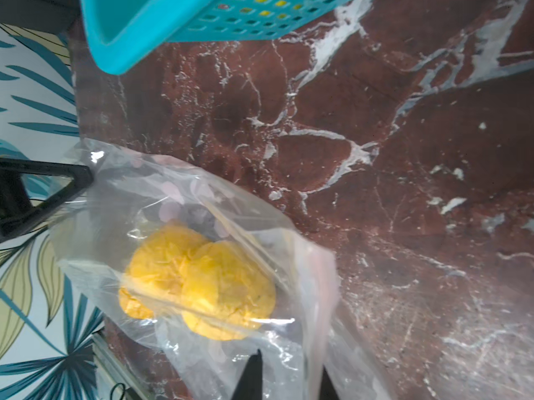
Is the basket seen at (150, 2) right of the gripper or left of it?
Left.
Vertically, in the tool's frame, how far is it from the tool tip's line to the basket, in mm?
Up 104 millimeters.
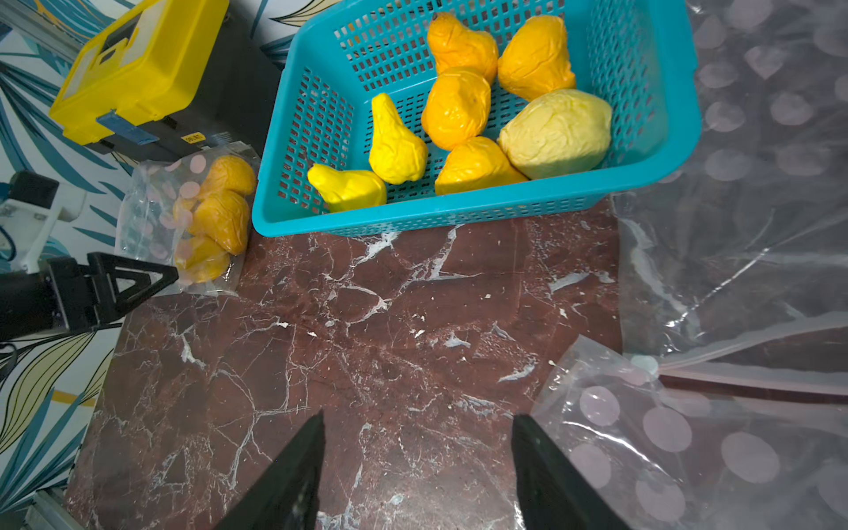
Is the teal basket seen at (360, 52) right of the gripper or left of it?
Left.
Vertically, in the tool's frame, how far is it from the tool tip's line to the teal basket, in mm?
Up 140 millimeters.
